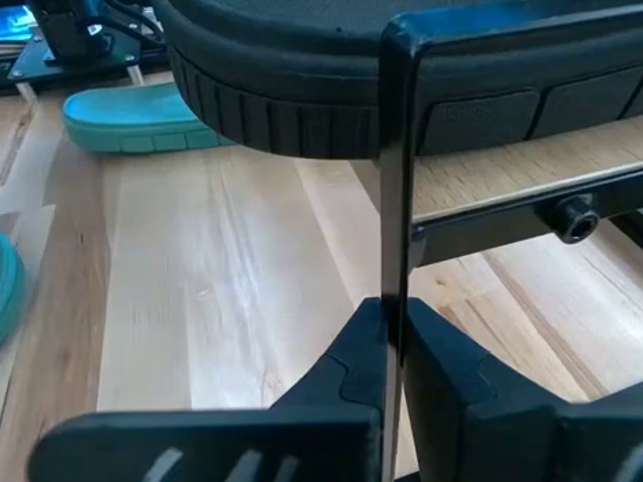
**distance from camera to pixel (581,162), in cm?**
That's 8.2 cm.

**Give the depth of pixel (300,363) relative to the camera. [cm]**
That's 22.4 cm.

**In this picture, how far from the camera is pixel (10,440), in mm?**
That's 209 mm.

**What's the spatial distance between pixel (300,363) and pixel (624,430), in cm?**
About 19.9 cm, straight-line.

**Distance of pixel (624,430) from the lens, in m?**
Close to 0.033 m.

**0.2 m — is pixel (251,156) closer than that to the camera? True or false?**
False

